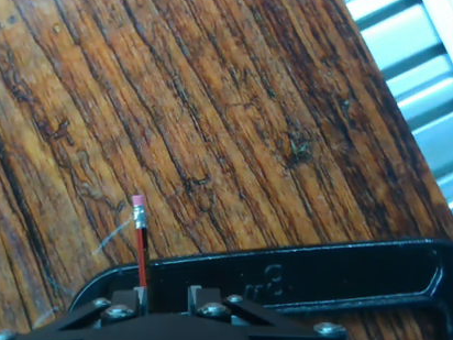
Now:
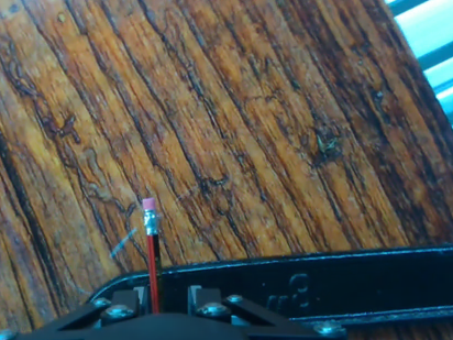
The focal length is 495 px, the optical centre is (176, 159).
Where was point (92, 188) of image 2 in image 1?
[85, 187]
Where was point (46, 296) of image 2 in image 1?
[41, 287]
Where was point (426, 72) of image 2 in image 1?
[388, 82]
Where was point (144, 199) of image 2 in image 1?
[133, 196]
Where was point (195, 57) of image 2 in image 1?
[180, 67]
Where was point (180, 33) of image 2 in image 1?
[167, 44]
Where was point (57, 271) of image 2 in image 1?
[51, 264]
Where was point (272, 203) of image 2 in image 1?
[249, 200]
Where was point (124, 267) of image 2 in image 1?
[114, 260]
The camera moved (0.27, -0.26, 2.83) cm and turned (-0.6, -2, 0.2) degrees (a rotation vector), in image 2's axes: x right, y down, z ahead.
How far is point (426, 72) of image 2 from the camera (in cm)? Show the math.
Same point in image 1: (388, 82)
Lens distortion: small
With the camera's turn undone = (388, 82) rotated by (0.6, 2, -0.2) degrees = (409, 75)
Parallax in x = 409 - 426 = -17 px
Pixels from centre = 409 - 176 = 233 px
Depth = (focal length * move right - pixels from centre * move ahead) / parallax = (495 * 0.27 - 233 * 2.83) / (-17) = (133.65 - 659.39) / (-17) = -525.74 / (-17) = 30.9 cm
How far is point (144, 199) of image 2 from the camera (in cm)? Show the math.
Same point in image 1: (133, 196)
Lens distortion: small
With the camera's turn undone = (133, 196) rotated by (0.6, 2, -0.2) degrees = (151, 191)
Parallax in y = 191 - 199 = -8 px, too small to triangulate
Estimated depth ~ 32.4 cm
